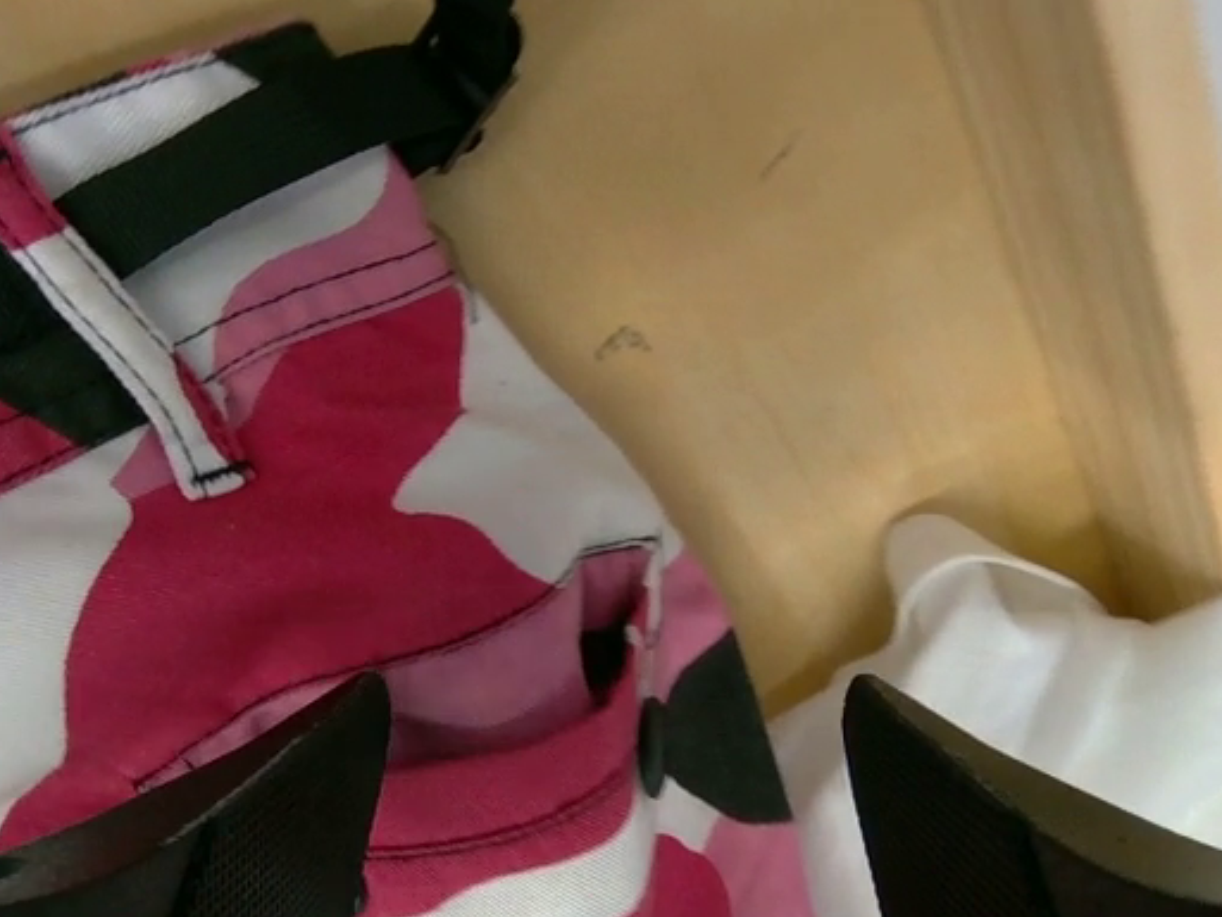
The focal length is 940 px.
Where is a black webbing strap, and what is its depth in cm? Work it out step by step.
Pixel: (422, 98)
Edge pixels: (99, 251), (520, 44)
Size in the image = √((520 - 99)² + (251 - 44)²) = 469 px
Real size ≈ 7.4 cm
Depth = focal length · real size / size in the image = 940 · 7.4 / 469 = 14.8 cm
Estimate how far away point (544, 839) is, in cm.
14.9
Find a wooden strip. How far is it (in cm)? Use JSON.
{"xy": [1085, 91], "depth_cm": 15.8}
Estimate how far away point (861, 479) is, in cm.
21.8
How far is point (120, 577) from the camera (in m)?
0.144
